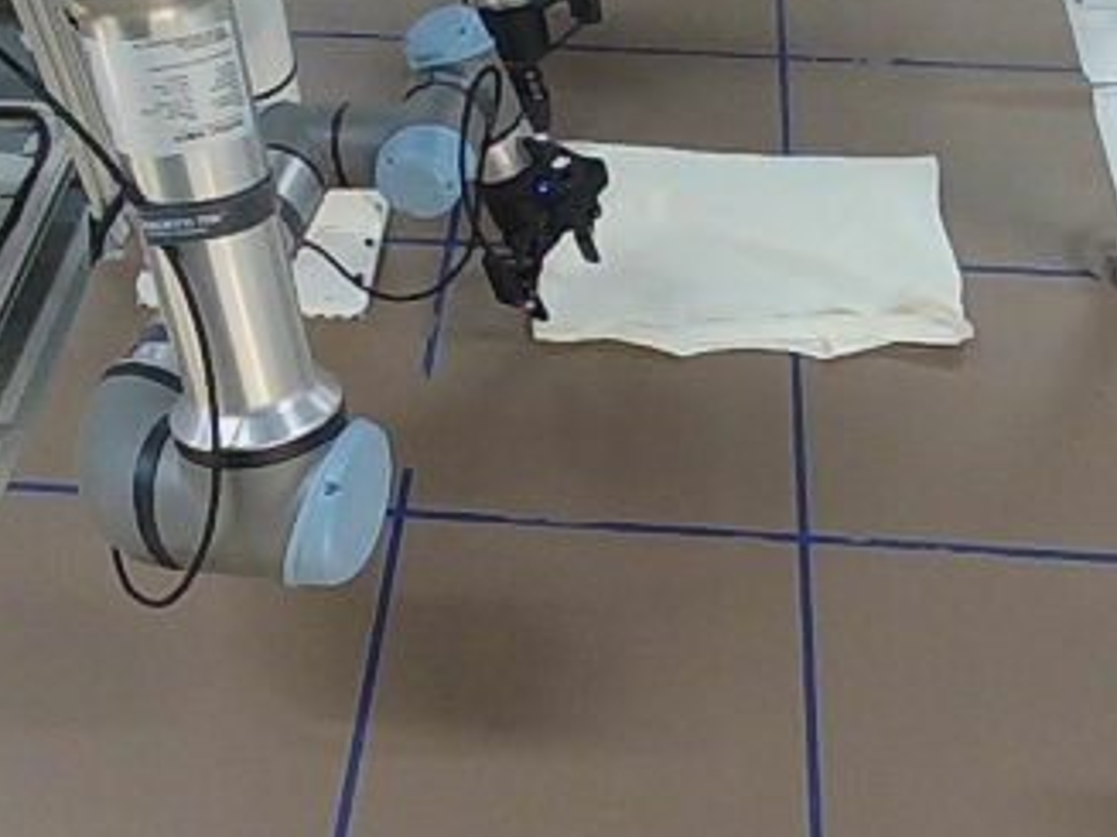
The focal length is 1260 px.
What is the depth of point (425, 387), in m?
1.348
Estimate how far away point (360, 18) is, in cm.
173.8
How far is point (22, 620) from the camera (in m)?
1.179
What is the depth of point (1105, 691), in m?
1.136
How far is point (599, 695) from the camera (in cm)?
113.4
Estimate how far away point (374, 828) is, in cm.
106.1
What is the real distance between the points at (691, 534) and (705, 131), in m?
0.646
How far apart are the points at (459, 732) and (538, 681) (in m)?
0.086
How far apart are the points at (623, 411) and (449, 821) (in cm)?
48.6
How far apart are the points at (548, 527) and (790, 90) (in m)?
0.776
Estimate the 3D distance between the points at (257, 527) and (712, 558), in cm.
51.2
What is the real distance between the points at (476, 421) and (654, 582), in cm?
26.9
